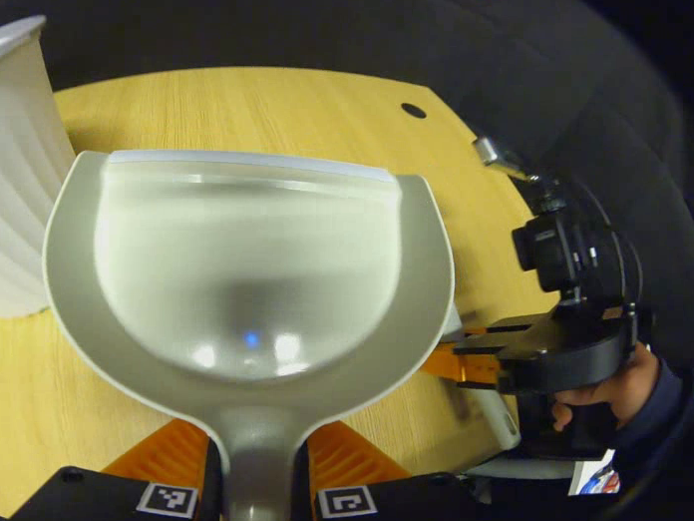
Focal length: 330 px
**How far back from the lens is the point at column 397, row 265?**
Somewhere near 0.191 metres.

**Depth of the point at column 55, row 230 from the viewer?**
Roughly 0.100 metres from the viewpoint.

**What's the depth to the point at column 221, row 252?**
About 0.157 metres.

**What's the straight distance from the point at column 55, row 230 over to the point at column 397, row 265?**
0.189 metres or so.

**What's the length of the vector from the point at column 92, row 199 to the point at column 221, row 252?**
0.083 metres or so.

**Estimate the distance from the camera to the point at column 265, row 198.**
About 0.171 metres.

